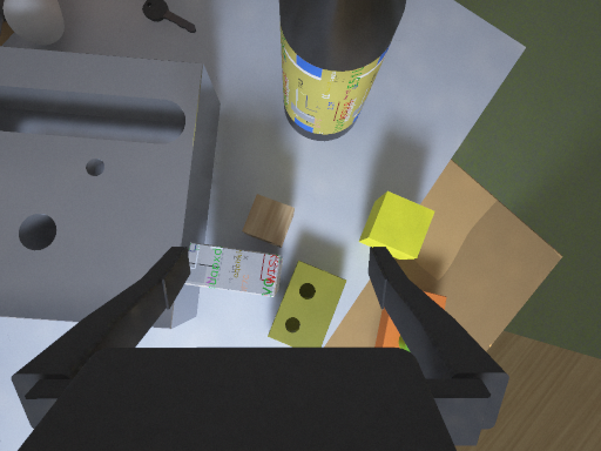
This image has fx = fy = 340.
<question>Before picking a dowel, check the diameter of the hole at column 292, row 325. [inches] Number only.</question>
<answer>0.4</answer>
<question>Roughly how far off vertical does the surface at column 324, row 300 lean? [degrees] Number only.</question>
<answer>90</answer>
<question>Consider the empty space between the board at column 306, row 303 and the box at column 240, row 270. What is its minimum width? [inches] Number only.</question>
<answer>0.2</answer>
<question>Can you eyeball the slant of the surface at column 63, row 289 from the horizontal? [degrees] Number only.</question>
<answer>0</answer>
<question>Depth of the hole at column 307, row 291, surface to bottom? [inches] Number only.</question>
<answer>0.6</answer>
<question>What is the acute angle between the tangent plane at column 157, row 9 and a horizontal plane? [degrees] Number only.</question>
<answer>0</answer>
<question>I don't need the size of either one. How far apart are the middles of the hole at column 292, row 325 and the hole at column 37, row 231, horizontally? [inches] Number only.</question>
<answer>6.8</answer>
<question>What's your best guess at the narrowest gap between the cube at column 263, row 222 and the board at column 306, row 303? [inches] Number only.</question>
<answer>0.7</answer>
